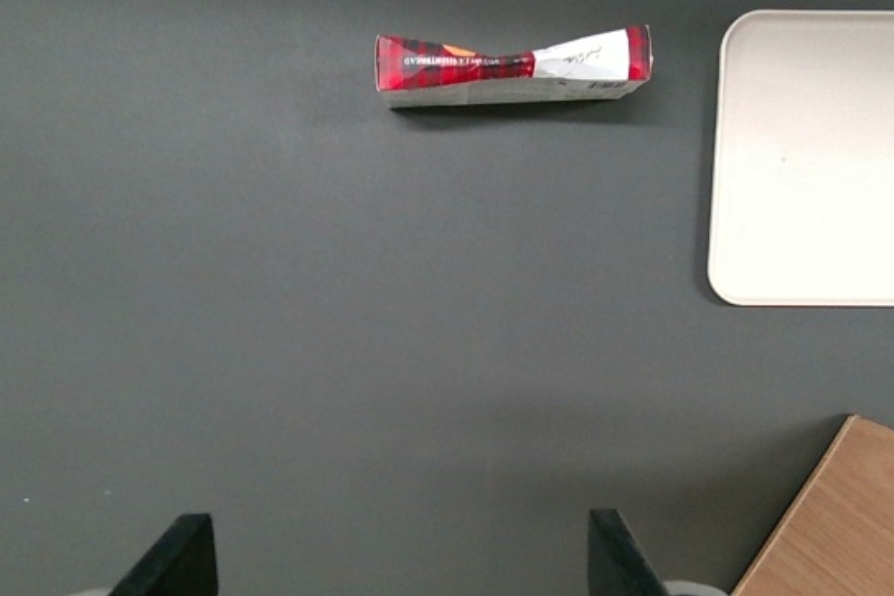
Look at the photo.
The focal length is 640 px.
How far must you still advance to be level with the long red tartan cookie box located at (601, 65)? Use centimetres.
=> It's 35.8cm.
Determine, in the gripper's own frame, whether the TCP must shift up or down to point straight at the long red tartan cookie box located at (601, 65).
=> The gripper should go up.
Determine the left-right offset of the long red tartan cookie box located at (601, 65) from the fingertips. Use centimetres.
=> 13.4cm right.
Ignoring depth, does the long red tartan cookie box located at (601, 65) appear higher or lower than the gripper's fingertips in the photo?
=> In the photo, the long red tartan cookie box located at (601, 65) appears higher than the gripper's fingertips.
